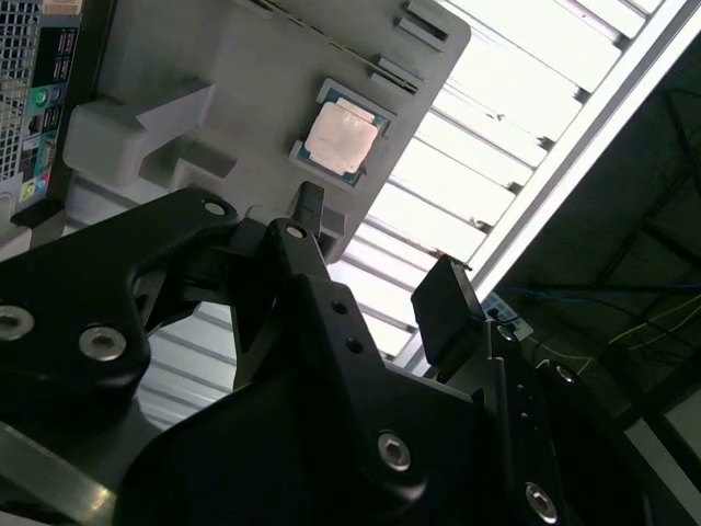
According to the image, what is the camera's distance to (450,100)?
1.039 ft

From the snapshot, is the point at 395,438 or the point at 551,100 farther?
the point at 551,100

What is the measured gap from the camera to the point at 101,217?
361mm

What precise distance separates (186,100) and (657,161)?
1305mm

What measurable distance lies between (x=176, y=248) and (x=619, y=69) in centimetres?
34.0

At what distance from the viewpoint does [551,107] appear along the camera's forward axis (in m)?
0.319

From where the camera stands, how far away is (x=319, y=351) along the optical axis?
0.075m

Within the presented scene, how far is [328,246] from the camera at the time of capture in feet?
1.083

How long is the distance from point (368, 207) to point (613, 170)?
110.4 centimetres

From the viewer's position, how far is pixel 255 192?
1.125 ft

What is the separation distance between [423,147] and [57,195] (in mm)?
286

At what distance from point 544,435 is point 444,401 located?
0.77 inches

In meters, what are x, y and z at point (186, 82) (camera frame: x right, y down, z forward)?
(-0.115, -0.126, 0.305)

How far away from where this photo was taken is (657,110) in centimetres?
109.8

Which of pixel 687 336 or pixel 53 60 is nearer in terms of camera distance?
pixel 53 60

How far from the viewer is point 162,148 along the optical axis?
0.327 metres

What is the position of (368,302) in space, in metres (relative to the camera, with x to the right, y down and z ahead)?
(0.018, 0.039, 0.400)

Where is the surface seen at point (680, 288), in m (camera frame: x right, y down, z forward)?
(0.959, 0.081, 1.239)

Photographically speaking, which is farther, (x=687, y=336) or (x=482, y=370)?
(x=687, y=336)

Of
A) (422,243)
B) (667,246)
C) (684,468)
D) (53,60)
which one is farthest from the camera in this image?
(667,246)

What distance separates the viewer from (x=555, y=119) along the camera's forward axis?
1.061 ft

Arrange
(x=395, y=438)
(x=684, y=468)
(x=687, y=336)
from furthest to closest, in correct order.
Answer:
1. (x=687, y=336)
2. (x=684, y=468)
3. (x=395, y=438)

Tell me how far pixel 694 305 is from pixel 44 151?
66.83 inches
